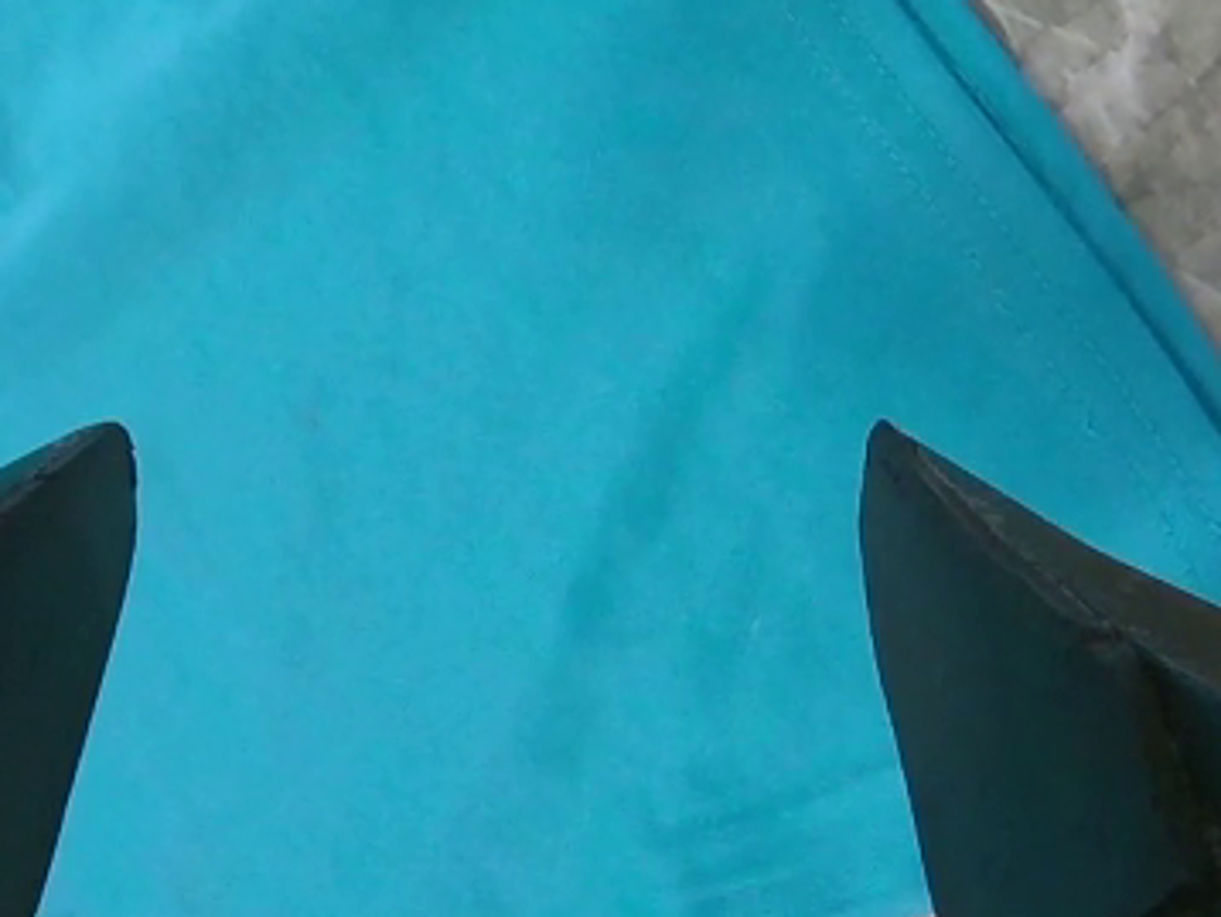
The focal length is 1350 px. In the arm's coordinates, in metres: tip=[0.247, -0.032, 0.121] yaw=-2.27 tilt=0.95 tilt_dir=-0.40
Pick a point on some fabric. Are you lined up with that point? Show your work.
Fabric: at (281, 15)
Where the gripper would land if it went straight down: (748, 408)
Error right in the picture ≈ -0.102 m
Error up in the picture ≈ 0.082 m
Picture right, in the arm's axes = (cos(yaw), sin(yaw)) = (cos(-2.27), sin(-2.27)) = (-0.644, -0.765)
Picture up, in the arm's axes = (-sin(yaw), cos(yaw)) = (0.765, -0.644)
Move = error right × picture right + error up × picture up = -0.102 × (-0.644, -0.765) + 0.082 × (0.765, -0.644) = (0.128, 0.025) m
Target = tip + move = (0.247, -0.032) + (0.128, 0.025) = (0.375, -0.007) m
Length of the move = √(0.128² + 0.025²) = 0.130 m
Lined up (within 0.02 m)? 0.130 ≥ 0.02, so no
